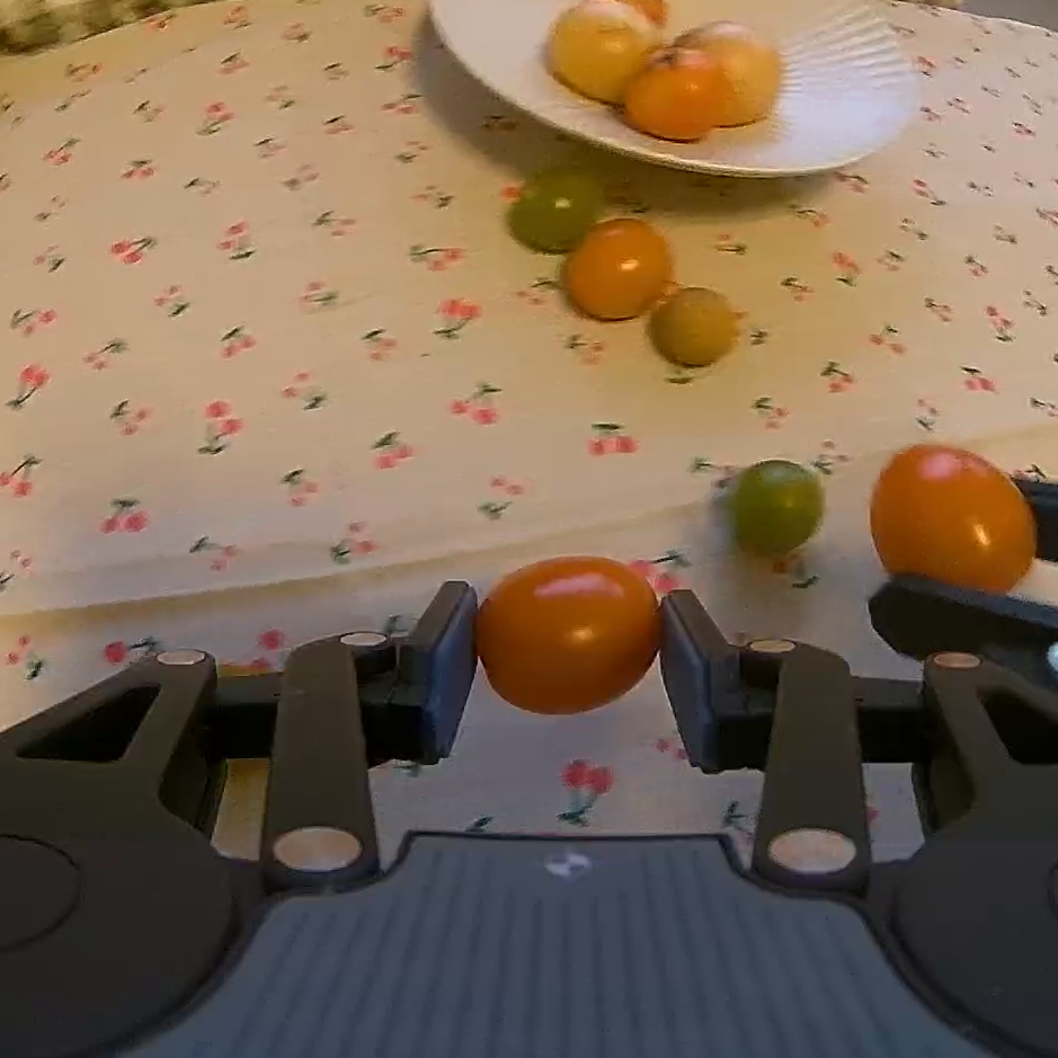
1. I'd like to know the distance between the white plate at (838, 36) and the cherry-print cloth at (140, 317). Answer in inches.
Around 12.8 in.
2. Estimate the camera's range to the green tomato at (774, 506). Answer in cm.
Around 23.3 cm.
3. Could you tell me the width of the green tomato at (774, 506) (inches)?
Around 1.2 in.
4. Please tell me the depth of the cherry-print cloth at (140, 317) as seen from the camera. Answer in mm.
Around 263 mm.
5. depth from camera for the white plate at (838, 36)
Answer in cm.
Around 35.6 cm.
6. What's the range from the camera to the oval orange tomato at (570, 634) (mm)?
Around 140 mm.
